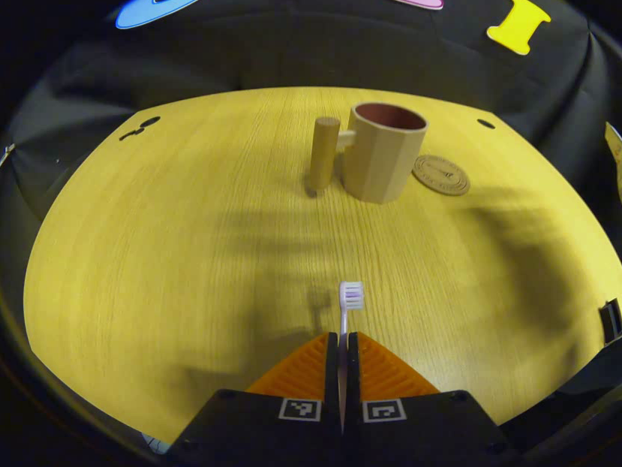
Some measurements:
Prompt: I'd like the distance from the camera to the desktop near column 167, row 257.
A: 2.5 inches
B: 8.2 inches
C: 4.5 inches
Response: B: 8.2 inches

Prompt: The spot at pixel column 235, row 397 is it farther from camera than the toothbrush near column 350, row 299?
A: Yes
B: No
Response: B: No

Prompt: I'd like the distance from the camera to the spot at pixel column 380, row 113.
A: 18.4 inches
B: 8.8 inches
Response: B: 8.8 inches

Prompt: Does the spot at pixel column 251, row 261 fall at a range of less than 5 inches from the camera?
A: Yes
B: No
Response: B: No

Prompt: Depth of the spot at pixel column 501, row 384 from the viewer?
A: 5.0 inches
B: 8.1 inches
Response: A: 5.0 inches

